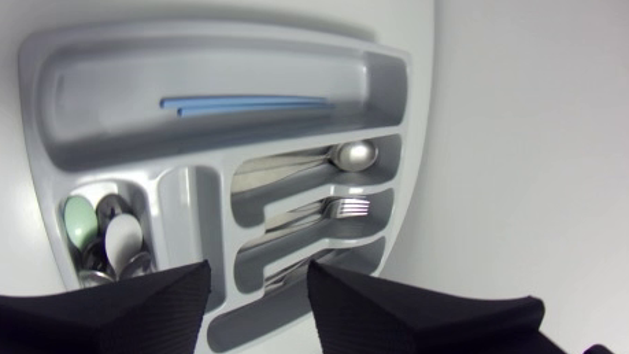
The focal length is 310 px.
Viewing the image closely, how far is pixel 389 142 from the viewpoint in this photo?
36.1cm

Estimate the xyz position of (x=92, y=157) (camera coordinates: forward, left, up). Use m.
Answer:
(0.156, 0.134, 0.014)

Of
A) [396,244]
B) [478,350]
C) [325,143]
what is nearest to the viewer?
[478,350]

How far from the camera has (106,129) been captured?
0.170 m

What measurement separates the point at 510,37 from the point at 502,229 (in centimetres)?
33.6

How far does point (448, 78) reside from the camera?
525 mm

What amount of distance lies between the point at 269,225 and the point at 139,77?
18.7 centimetres

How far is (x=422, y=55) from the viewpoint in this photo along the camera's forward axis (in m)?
0.478

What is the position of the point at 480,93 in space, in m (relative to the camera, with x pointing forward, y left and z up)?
(0.489, -0.301, 0.147)

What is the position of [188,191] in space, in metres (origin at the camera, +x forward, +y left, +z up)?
(0.217, 0.093, -0.010)

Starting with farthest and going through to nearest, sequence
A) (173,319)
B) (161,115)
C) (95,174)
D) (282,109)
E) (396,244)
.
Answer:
(396,244), (282,109), (161,115), (95,174), (173,319)

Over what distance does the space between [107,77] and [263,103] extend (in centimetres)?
13.2

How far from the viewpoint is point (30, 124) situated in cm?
11.1

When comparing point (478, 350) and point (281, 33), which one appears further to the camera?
point (281, 33)

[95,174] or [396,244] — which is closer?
[95,174]

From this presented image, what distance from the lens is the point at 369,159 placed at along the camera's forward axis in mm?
364

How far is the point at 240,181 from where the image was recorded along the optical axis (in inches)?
10.42

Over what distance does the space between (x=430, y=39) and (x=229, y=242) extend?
0.486 metres

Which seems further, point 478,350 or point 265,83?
point 265,83

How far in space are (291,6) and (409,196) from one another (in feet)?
1.348

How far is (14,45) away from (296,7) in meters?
0.238

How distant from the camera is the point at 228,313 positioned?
0.954ft

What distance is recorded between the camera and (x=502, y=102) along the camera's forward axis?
18.25 inches
